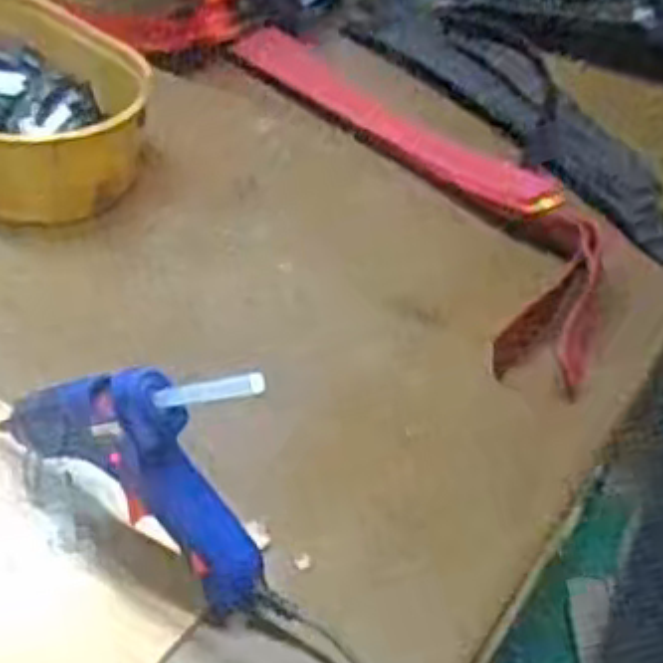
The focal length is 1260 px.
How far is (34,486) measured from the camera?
54.9cm

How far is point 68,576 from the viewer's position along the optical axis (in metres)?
0.517

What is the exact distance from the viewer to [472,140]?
2.611 feet

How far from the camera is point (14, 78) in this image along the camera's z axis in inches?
30.56

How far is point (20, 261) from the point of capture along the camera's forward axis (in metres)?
0.683

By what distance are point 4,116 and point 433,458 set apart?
34.1 cm

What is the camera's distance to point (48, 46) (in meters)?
0.782

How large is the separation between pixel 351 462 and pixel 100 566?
0.449ft

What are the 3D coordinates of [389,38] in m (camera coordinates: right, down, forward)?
(0.037, -0.197, 0.897)

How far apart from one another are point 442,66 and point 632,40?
0.413 feet

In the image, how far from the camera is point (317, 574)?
54.0 cm

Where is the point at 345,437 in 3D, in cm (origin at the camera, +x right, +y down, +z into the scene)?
(0.6, 5.1, 61.4)

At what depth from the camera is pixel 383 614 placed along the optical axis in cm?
52.5

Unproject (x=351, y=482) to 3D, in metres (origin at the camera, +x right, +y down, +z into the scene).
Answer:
(0.009, 0.071, 0.588)

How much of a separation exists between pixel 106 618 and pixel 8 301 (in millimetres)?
222

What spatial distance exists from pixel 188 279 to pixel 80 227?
7.2 cm

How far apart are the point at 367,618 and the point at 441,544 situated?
0.054m

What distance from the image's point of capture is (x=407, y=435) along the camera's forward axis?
0.614 metres
